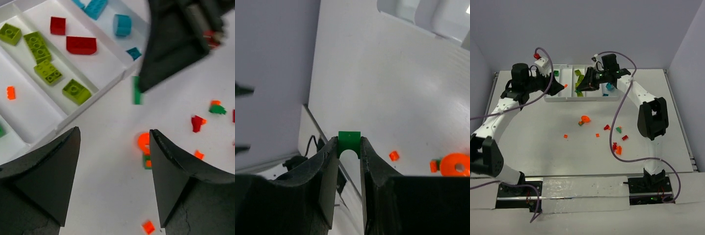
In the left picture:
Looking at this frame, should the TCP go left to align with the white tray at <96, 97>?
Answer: Yes
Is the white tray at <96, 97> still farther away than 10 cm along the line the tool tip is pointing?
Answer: Yes
